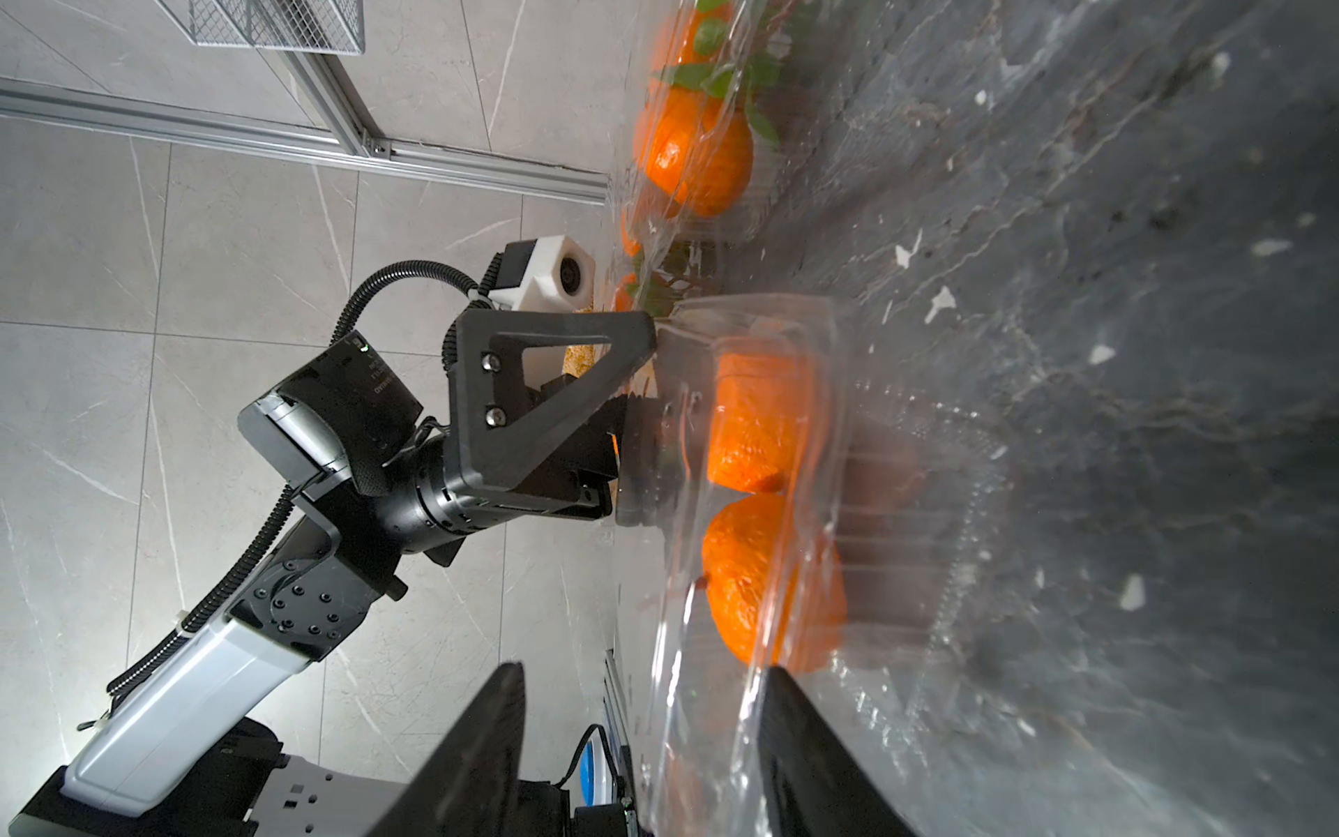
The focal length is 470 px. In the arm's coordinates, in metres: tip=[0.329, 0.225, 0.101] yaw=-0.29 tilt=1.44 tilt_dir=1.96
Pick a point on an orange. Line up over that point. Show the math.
Orange: at (741, 542)
Where the gripper would land: (1018, 684)
Gap right in the picture: about -0.049 m
Gap up in the picture: about 0.038 m
Picture right, in the arm's axes = (cos(yaw), sin(yaw)) = (cos(-0.29), sin(-0.29)) = (0.958, -0.286)
Picture up, in the arm's axes = (-sin(yaw), cos(yaw)) = (0.286, 0.958)
Move = gap right * picture right + gap up * picture up = -0.049 * (0.958, -0.286) + 0.038 * (0.286, 0.958) = (-0.036, 0.050) m
Target = tip + move = (0.329, 0.225) + (-0.036, 0.050) = (0.293, 0.275) m
Length of the move = sqrt((-0.036)^2 + 0.050^2) = 0.062 m
Lined up already (within 0.02 m)? 0.062 >= 0.02, so no
